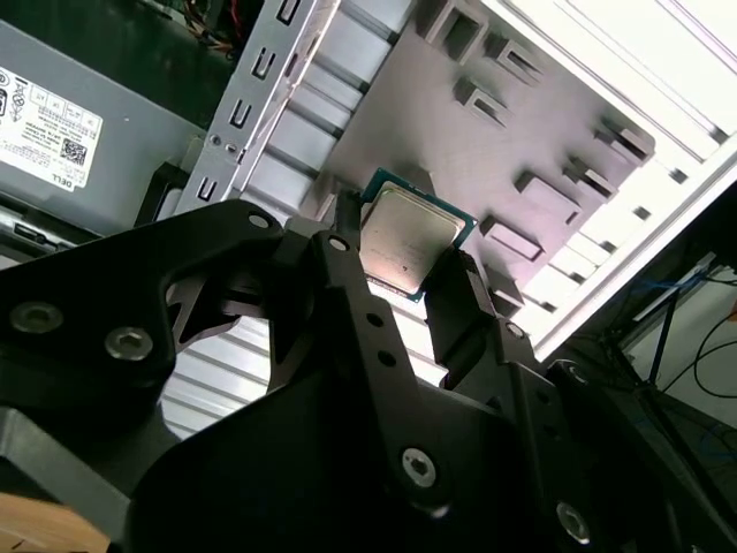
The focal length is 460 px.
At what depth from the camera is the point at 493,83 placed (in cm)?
33.4

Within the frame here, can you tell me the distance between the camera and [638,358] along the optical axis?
4.630 ft

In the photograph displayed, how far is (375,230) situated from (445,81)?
23.4 centimetres

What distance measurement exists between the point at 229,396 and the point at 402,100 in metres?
0.368

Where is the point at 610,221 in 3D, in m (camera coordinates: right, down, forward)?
(0.217, -0.046, 0.403)

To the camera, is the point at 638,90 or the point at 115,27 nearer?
the point at 115,27

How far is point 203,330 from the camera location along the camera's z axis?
0.101 meters

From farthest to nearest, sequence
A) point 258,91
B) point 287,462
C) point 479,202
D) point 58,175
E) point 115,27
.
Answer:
1. point 479,202
2. point 115,27
3. point 58,175
4. point 258,91
5. point 287,462

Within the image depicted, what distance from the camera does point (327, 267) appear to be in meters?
0.100

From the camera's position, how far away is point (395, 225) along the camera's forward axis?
14.5 cm

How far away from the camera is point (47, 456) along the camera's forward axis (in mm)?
60

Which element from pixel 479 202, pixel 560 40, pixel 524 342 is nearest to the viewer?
pixel 524 342

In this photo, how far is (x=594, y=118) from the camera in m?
0.348

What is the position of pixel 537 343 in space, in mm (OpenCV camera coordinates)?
(178, 74, 478)

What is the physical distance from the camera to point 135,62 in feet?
1.010

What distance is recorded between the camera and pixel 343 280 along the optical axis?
0.098 metres

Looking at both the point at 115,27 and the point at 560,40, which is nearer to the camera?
the point at 115,27

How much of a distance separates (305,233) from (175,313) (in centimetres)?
4.2

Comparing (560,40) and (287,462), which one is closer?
(287,462)

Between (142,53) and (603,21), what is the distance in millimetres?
321

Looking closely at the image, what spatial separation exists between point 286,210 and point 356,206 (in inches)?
10.36

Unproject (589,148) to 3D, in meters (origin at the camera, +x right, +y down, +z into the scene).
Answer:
(0.176, -0.100, 0.360)

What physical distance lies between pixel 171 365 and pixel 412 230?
0.094 m
